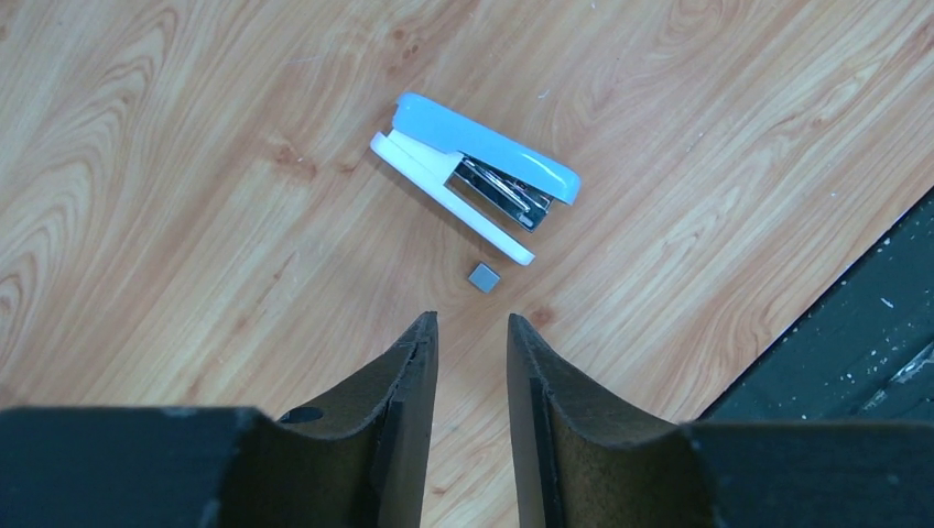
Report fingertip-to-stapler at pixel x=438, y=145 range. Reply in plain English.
Distance from the claw tips to the stapler is estimated at 4.7 inches.
